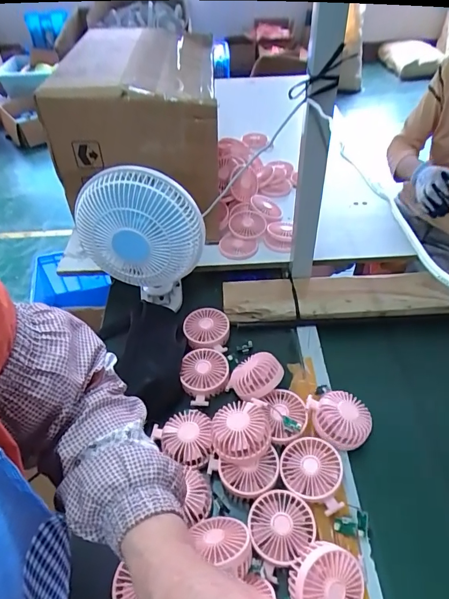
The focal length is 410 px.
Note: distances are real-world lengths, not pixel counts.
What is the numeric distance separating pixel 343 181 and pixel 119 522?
3.179 feet

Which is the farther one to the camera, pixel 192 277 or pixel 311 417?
pixel 192 277

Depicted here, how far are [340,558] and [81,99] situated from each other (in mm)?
808

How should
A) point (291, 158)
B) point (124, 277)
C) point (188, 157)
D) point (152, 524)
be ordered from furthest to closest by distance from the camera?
point (291, 158) > point (188, 157) > point (124, 277) > point (152, 524)

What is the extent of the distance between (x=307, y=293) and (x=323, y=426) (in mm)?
303

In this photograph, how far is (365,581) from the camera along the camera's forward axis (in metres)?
0.520

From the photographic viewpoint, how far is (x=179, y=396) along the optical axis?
728 mm

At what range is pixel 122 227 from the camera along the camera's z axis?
0.651 m

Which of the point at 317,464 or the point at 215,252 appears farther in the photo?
the point at 215,252

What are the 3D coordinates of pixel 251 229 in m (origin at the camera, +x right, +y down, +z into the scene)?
(0.065, -0.167, 0.979)

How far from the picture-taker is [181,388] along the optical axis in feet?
2.369

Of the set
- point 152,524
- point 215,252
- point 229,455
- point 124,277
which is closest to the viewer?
point 152,524

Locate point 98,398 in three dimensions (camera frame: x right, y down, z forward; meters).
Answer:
(-0.109, 0.087, 0.357)

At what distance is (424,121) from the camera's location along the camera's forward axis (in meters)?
1.249

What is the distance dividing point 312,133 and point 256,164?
1.504 ft

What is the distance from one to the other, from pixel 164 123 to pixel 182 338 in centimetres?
40.4

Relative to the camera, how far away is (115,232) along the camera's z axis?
2.141ft

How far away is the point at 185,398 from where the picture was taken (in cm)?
73.2

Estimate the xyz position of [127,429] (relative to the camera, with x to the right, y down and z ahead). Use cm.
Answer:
(-7.9, 10.6, 33.4)

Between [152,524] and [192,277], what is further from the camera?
[192,277]

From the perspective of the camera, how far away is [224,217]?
992 mm

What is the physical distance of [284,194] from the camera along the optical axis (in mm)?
1126

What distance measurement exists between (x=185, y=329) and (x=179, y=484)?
1.579 feet
